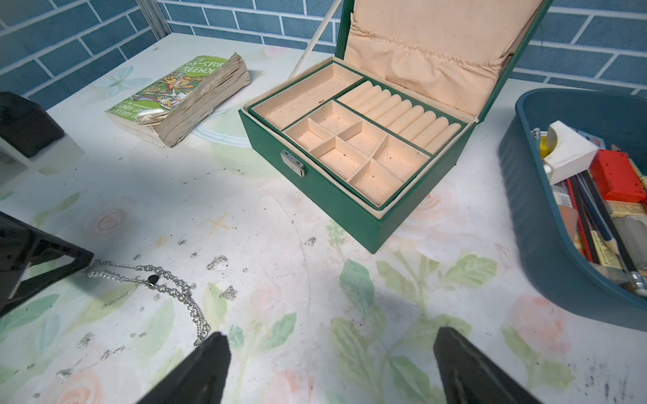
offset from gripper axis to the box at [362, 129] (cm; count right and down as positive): (4.2, -4.5)
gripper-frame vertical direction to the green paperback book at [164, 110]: up
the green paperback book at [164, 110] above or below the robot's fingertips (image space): above
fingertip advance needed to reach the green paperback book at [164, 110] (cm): 30.7
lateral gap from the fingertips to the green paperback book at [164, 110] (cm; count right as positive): -25.0
